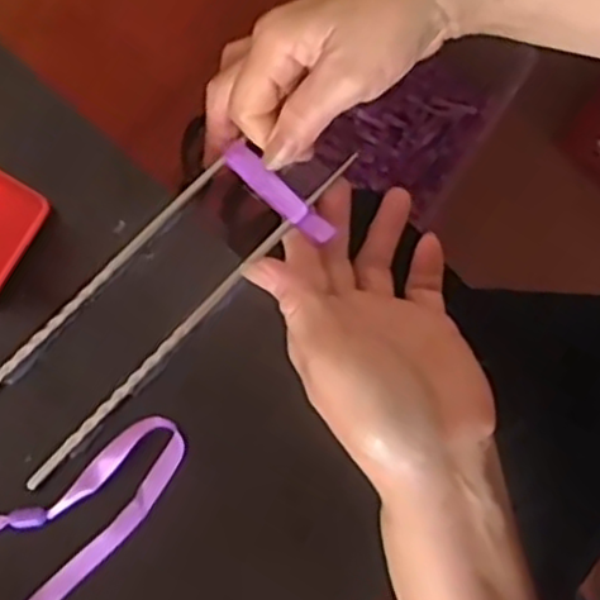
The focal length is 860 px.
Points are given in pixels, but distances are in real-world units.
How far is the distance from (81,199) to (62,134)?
3.6 cm

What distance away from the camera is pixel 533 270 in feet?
3.931

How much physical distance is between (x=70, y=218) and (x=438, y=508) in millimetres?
234

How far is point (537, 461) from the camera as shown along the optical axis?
1.793 ft

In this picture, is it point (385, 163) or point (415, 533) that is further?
point (385, 163)

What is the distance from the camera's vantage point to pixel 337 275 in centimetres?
42.1

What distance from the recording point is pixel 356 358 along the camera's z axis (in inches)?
14.05

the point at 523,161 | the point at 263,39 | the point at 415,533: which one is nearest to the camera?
the point at 415,533

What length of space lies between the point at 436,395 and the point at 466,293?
0.813 ft

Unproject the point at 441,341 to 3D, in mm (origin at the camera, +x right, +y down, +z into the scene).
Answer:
(65, 19, 393)

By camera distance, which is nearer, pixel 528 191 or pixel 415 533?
pixel 415 533

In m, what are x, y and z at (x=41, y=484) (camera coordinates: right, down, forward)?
(-0.120, 0.085, 0.403)

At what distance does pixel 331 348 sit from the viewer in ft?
1.165

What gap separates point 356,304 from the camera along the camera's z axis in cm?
40.5

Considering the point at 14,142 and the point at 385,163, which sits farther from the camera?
the point at 385,163

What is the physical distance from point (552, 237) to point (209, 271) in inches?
33.44

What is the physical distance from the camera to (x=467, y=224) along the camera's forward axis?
1196mm

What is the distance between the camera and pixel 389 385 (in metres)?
0.355

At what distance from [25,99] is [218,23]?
22.37 inches

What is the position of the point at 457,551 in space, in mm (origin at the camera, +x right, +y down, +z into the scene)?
(66, 105, 359)

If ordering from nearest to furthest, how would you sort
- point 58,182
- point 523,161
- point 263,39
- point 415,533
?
point 415,533 → point 263,39 → point 58,182 → point 523,161

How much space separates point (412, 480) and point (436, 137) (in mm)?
898

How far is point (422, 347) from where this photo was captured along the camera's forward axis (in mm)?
383
